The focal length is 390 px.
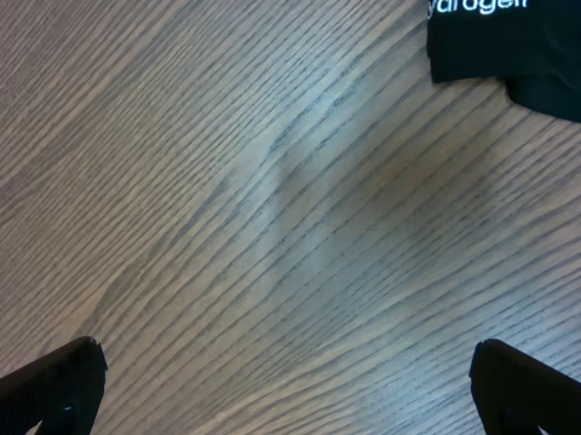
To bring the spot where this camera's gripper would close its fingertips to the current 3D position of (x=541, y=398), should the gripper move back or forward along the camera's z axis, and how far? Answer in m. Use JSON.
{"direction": "back", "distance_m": 0.024}

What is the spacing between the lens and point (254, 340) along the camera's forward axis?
0.852 feet

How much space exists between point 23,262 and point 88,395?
0.796 ft

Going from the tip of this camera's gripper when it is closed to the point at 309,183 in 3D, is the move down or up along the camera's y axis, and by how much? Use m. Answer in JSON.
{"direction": "up", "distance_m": 0.055}

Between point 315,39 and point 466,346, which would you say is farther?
point 466,346

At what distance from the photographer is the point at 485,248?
0.219m

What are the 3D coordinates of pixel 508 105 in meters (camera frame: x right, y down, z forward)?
(0.112, -0.058, 0.201)

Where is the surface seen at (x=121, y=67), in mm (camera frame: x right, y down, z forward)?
(-101, -91, 233)

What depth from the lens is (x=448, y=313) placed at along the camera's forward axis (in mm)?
232

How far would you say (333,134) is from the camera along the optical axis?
22.0cm

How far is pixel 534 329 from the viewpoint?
0.225 meters

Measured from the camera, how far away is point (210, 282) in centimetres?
25.6

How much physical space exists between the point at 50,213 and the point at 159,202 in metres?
0.083

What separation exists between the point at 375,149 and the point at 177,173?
4.74 inches

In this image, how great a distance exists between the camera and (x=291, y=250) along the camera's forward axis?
24.1 cm

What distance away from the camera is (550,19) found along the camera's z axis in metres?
0.176

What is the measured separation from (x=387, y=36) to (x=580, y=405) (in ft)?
0.616

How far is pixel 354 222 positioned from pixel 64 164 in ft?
0.628

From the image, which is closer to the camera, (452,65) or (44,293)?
(452,65)

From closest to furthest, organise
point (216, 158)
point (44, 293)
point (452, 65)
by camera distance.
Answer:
point (452, 65)
point (216, 158)
point (44, 293)

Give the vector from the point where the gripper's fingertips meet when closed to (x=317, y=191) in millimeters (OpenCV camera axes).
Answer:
(17, -50, 134)

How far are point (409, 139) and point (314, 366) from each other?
15.4 cm

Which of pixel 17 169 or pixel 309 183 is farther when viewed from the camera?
pixel 17 169

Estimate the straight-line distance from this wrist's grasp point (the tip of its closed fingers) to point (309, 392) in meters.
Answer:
0.186

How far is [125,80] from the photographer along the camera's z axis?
23.5 centimetres

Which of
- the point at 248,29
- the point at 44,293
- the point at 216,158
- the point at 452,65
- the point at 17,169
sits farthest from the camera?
the point at 44,293

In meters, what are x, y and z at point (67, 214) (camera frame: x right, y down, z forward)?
(-0.152, -0.002, 0.264)
